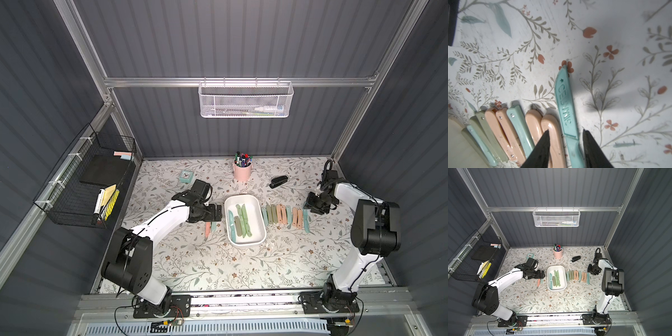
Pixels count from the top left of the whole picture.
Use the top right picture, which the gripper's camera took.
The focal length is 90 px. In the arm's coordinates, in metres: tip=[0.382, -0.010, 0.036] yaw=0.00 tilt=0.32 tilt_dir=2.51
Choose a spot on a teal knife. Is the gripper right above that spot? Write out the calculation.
Teal knife: pixel (565, 104)
Where the gripper would land: (572, 121)
Offset right in the picture ≈ -0.009 m
Offset up in the picture ≈ 0.020 m
Picture right, in the arm's axes = (cos(yaw), sin(yaw)) = (cos(0.00), sin(0.00)) = (1.000, 0.000)
Picture up, in the arm's axes = (-sin(yaw), cos(yaw)) = (0.000, 1.000)
Move = offset right * picture right + offset up * picture up = -0.009 * (1.000, 0.000) + 0.020 * (0.000, 1.000) = (-0.009, 0.020) m
Goal = tip + move = (0.382, -0.010) + (-0.009, 0.020) = (0.373, 0.010) m
Length of the move = sqrt((-0.009)^2 + 0.020^2) = 0.022 m
Lined up (within 0.02 m)? 0.022 >= 0.02, so no
